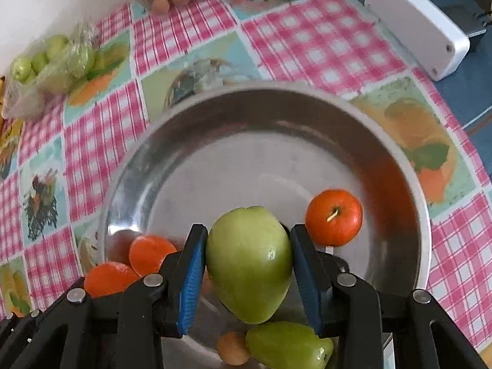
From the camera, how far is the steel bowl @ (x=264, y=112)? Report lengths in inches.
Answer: 7.4 in
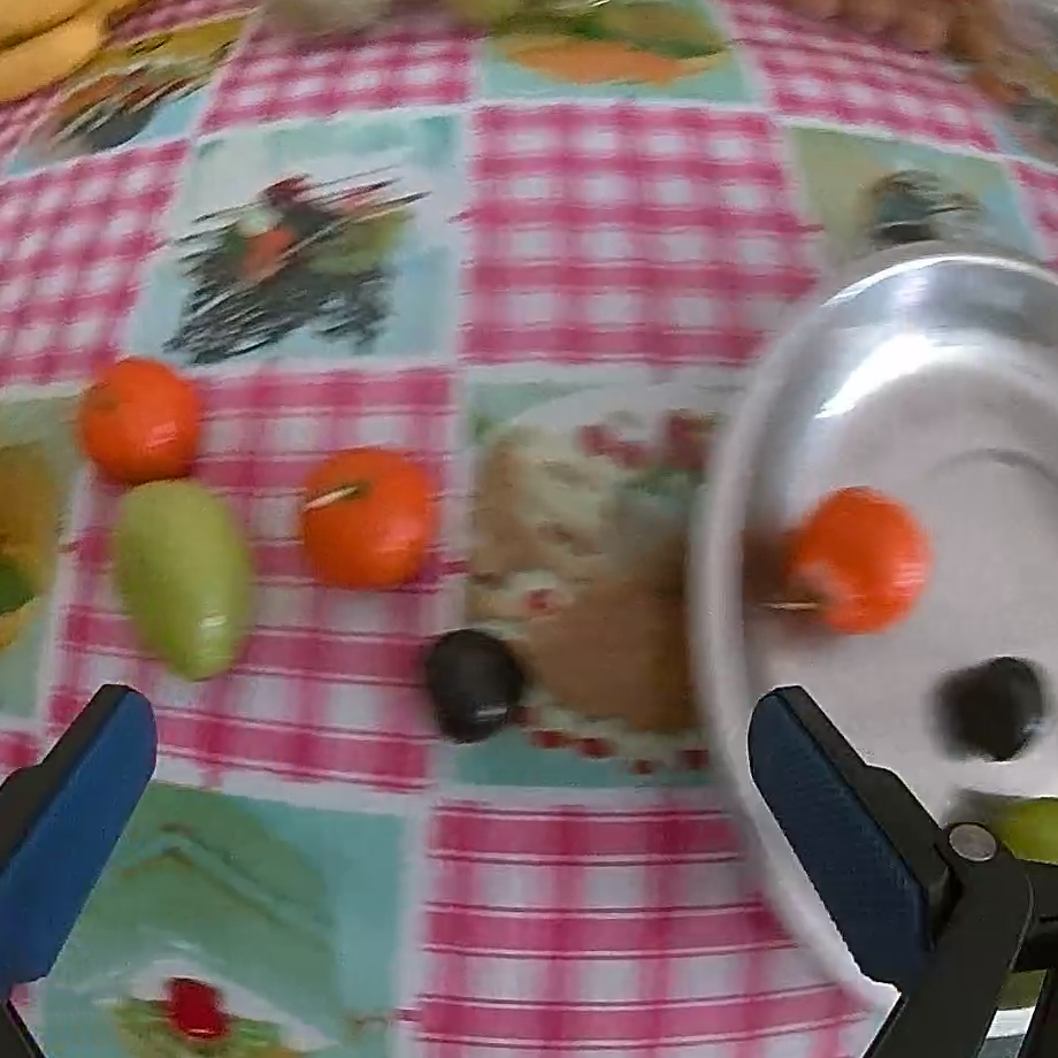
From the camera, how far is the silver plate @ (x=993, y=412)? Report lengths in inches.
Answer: 7.0 in
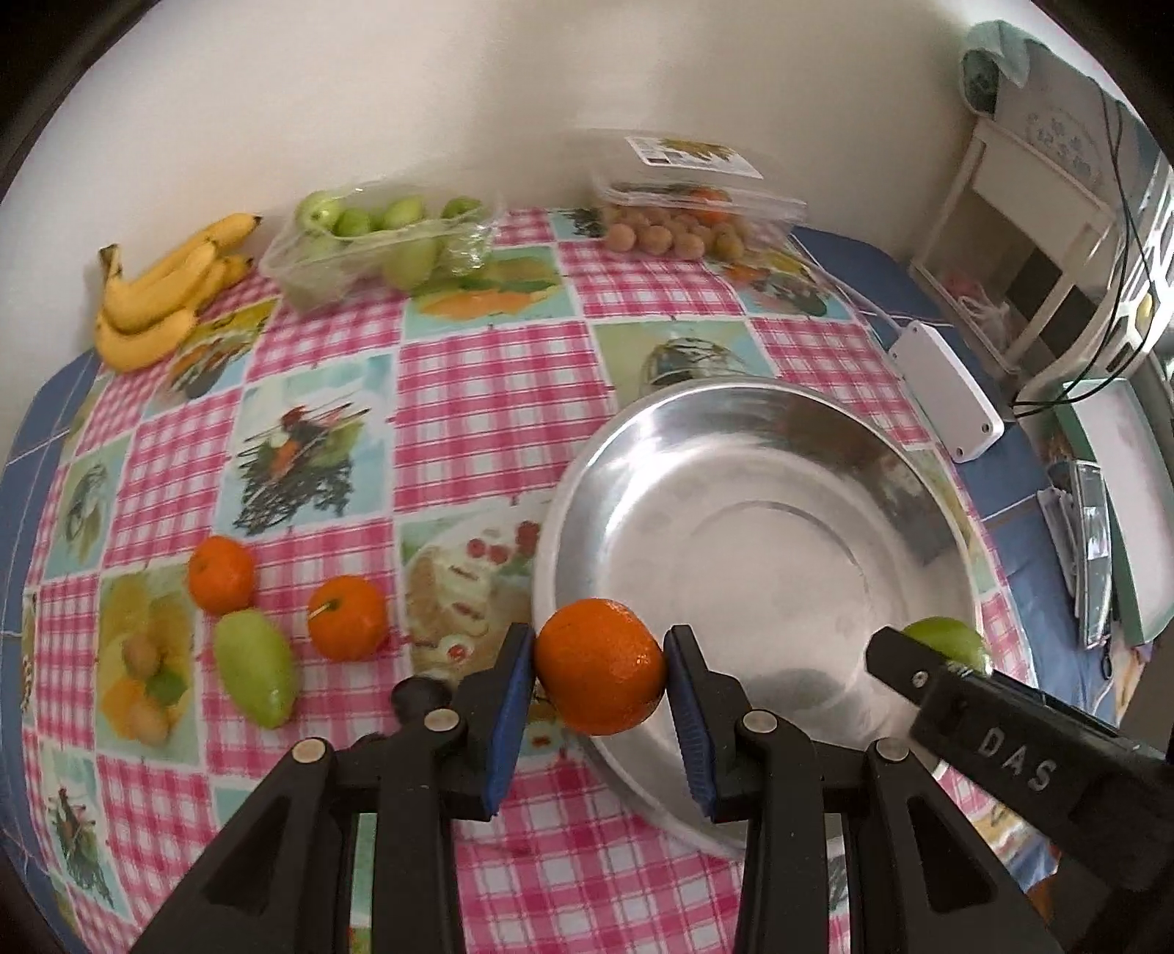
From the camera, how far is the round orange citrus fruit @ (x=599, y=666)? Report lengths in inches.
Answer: 3.8 in
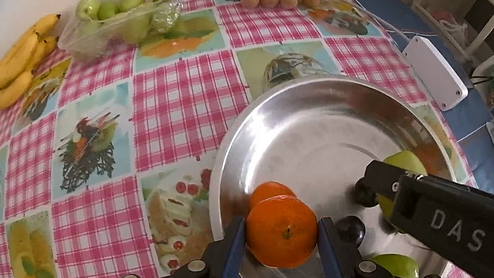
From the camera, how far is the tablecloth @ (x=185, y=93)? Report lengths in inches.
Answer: 8.4 in
